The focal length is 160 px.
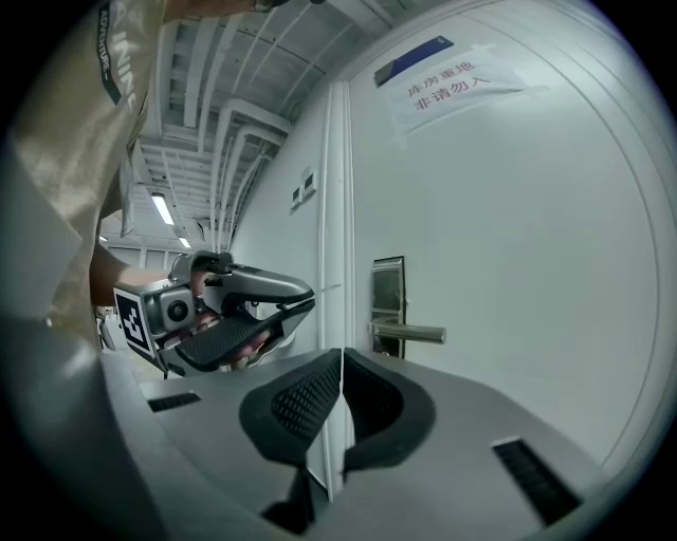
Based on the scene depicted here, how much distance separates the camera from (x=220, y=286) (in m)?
0.133

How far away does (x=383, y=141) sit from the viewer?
33.4 centimetres

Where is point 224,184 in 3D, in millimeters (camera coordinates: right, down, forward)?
(-1339, -995, 1470)

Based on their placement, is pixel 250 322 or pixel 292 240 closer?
pixel 250 322

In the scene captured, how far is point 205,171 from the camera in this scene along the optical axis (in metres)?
1.474

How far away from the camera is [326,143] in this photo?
0.482 meters

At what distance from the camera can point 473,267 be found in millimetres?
198

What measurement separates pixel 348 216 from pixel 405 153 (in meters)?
0.202

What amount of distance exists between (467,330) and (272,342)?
0.263 metres

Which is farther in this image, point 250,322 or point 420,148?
point 420,148

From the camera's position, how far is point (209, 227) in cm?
278.9

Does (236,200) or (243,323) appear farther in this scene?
(236,200)

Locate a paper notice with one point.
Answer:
[451,85]

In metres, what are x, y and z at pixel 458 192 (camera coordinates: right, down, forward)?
(0.194, -0.129, 0.215)

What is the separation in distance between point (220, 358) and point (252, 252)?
57.20 inches

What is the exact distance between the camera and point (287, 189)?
0.796 metres

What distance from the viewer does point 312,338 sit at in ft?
1.635

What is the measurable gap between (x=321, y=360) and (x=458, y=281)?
0.770ft
